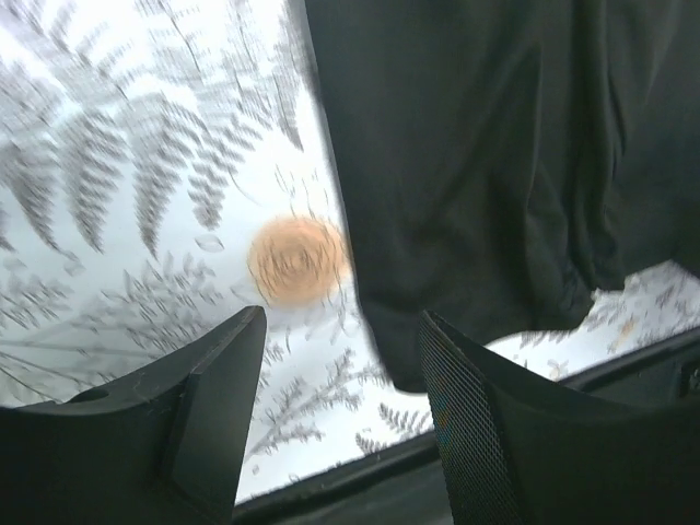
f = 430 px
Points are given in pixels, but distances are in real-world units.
Give an estimate of the distance between the point at [340, 321] and the point at [191, 217]. Tell me briefly. -> approx 7.9 cm
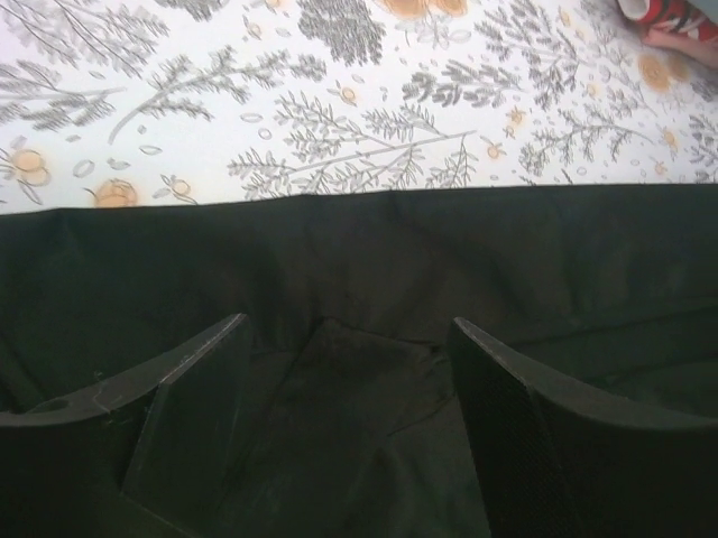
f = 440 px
Give an estimate of the distance between the point at [376, 306] and the point at [274, 154]. Tell me briefly. -> approx 9.8 cm
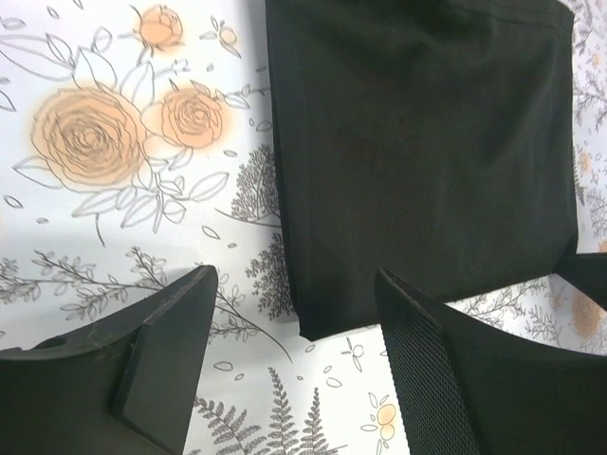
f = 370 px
Give an estimate of the distance between the point at [524, 174] and the point at [452, 118]. Tell me briefly. -> approx 7.3 cm
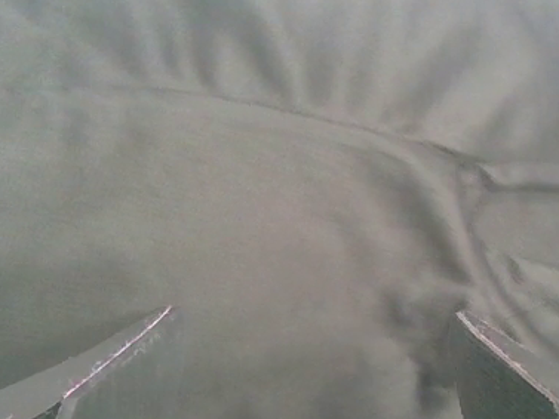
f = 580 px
Give an estimate of the distance between the point at [495, 369] and the point at [304, 404]. Tell me briefly. -> approx 9.1 cm
